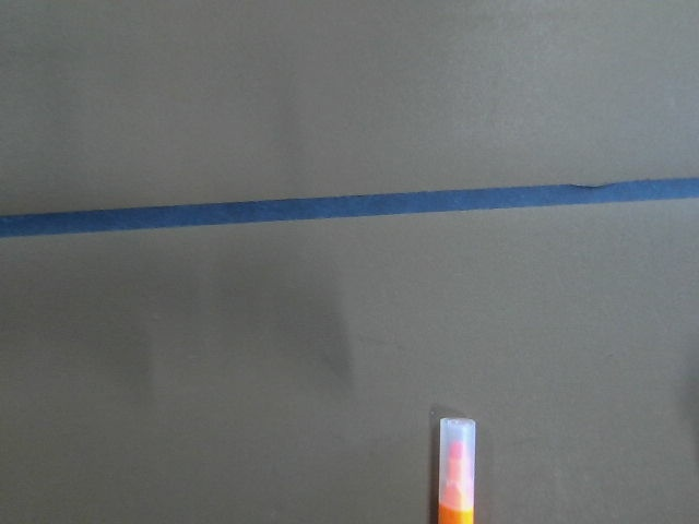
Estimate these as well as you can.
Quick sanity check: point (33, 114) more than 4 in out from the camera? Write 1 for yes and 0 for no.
1
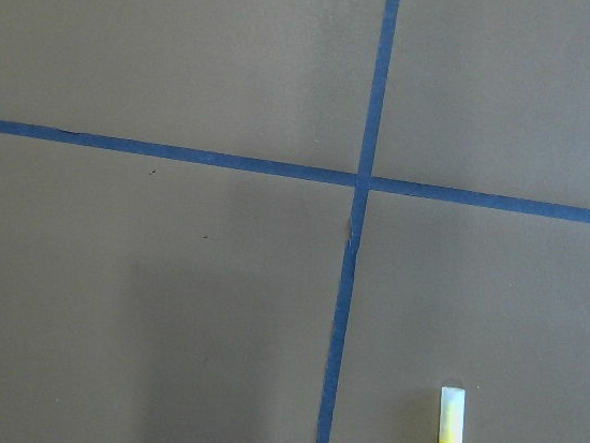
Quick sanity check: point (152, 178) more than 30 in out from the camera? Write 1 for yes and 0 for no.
0
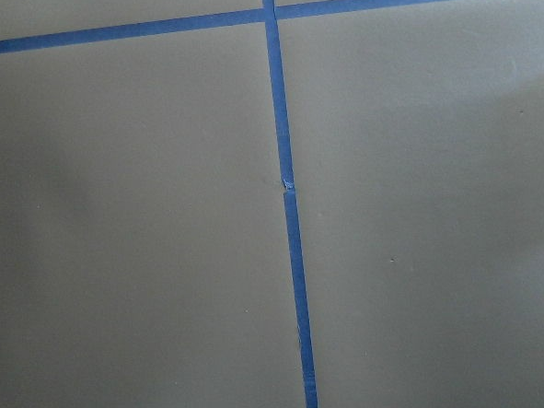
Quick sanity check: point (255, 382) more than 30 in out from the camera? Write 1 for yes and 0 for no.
0
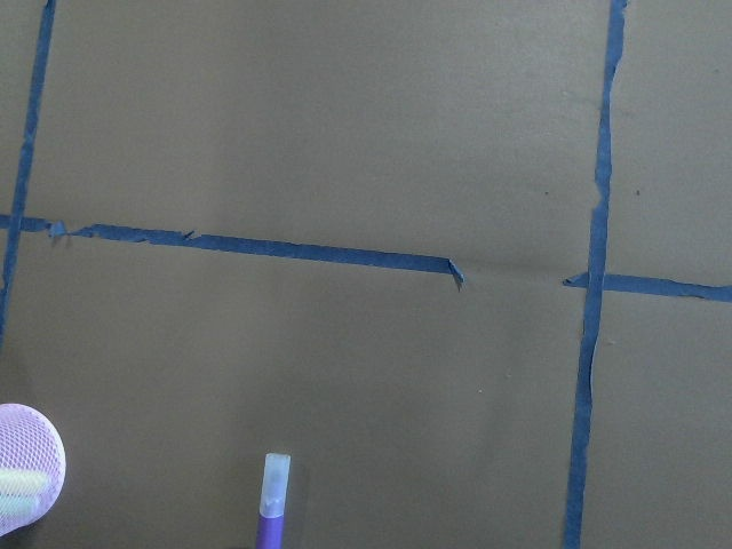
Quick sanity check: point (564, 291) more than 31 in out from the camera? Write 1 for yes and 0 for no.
0
